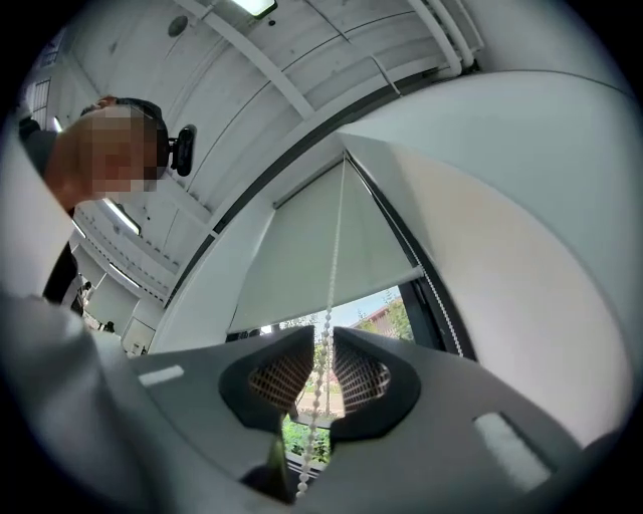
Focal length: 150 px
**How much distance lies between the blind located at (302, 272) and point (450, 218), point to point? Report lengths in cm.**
~45.6 cm

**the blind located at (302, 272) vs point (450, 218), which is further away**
I'd go with the blind located at (302, 272).

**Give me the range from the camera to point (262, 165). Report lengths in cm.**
Looks like 108.7 cm.

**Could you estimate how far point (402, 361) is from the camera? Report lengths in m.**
Its depth is about 0.056 m.

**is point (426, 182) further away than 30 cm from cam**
No.

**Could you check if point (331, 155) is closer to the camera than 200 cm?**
Yes.

